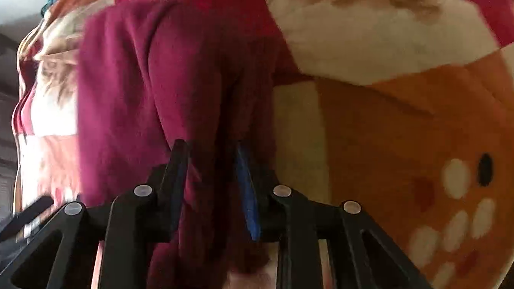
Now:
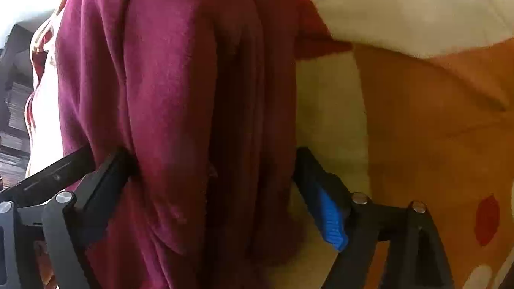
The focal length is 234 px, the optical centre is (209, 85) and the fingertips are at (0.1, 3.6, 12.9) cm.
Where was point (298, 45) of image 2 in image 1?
[274, 78]
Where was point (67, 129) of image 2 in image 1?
[88, 140]
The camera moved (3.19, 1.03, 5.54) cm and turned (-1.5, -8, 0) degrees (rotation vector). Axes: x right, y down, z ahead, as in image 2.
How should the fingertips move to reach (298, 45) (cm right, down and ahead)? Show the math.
Match in image 1: (274, 78)
Lens distortion: too large to triangulate
Depth by eye: about 11.7 cm
Right of the camera: about 4.7 cm
Down from the camera: about -2.1 cm
From the fingertips = (right, down, depth) - fingertips = (4.7, -2.1, 11.7) - (0.1, 3.6, 12.9) = (4.6, -5.7, -1.2) cm
Between the fingers? no
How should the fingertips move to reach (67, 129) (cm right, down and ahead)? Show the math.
Match in image 1: (88, 140)
Lens distortion: too large to triangulate
Depth by eye: about 15.3 cm
Right of the camera: about -10.9 cm
Down from the camera: about 3.4 cm
From the fingertips = (right, down, depth) - fingertips = (-10.9, 3.4, 15.3) - (0.1, 3.6, 12.9) = (-11.0, -0.2, 2.4) cm
Between the fingers? no
